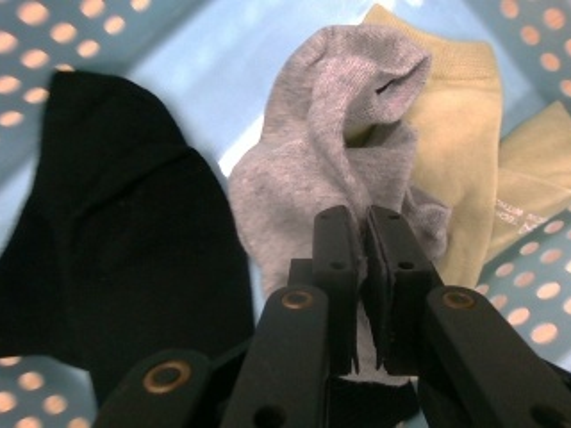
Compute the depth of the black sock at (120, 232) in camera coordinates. 178 mm.
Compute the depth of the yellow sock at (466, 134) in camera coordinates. 171 mm.
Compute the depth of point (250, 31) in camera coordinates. 186 mm.
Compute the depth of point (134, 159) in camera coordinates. 173 mm.
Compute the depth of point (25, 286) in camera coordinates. 177 mm.
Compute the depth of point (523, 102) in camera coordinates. 181 mm.
